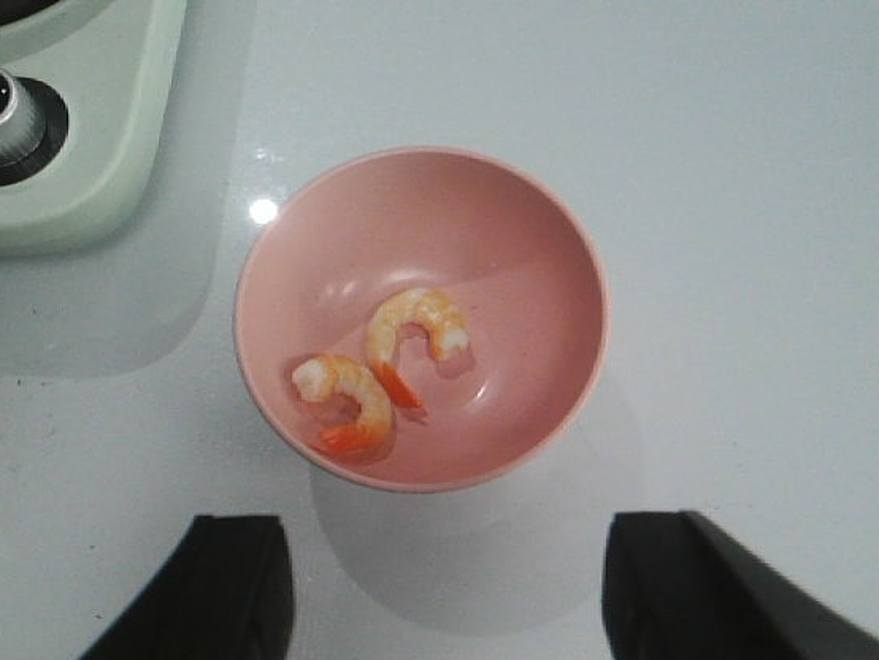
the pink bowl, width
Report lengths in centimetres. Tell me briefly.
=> Roughly 13.6 cm.
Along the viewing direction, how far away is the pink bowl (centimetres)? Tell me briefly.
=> I'd estimate 32.6 cm.
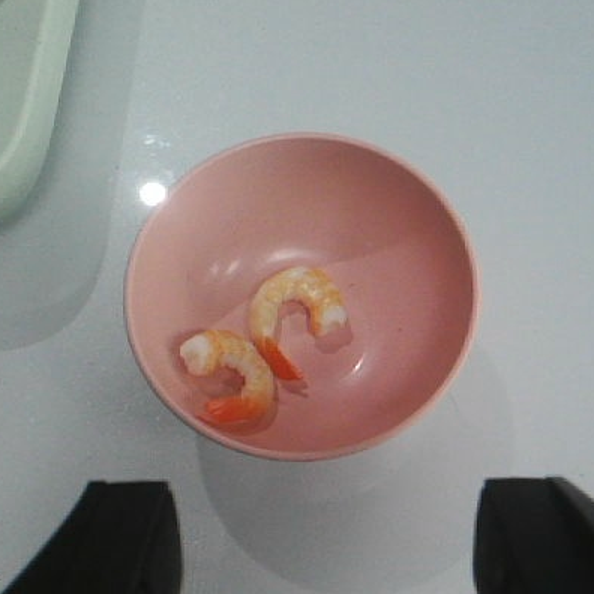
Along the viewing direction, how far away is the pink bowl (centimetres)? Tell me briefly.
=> I'd estimate 32.5 cm.
